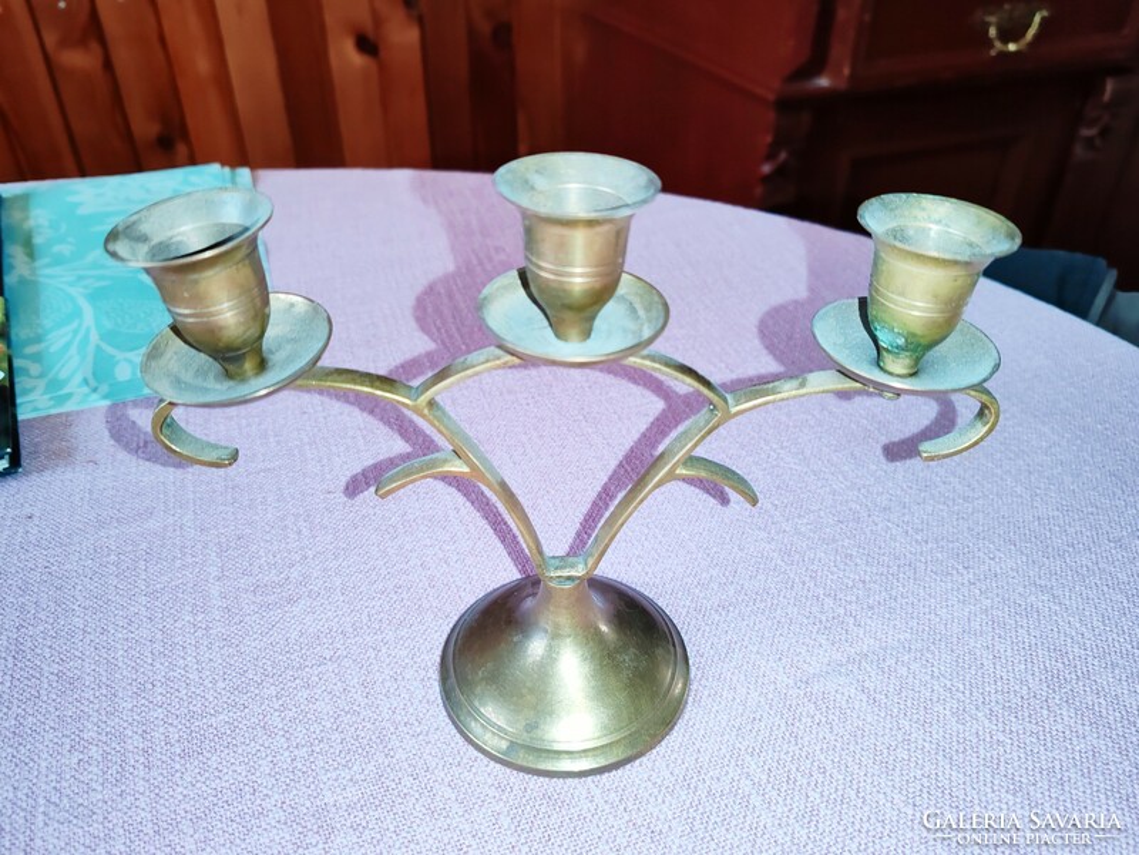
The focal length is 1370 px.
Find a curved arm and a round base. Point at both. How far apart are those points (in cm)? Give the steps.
Curved arm: at (746, 403), depth ≈ 36.4 cm
Round base: at (563, 674), depth ≈ 41.1 cm
Difference across the image ≈ 9.4 cm
Depth difference = 41.1 − 36.4 = 4.7 cm
Total distance = √(difference across the image² + depth difference²) = √(9.4² + 4.7²) = 10.5 cm
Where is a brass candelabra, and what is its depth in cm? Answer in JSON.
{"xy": [561, 309], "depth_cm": 32.6}
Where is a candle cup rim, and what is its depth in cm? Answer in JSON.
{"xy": [585, 171], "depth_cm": 33.2}
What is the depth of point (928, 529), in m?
0.476
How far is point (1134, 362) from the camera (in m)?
0.562
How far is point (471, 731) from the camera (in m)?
0.402
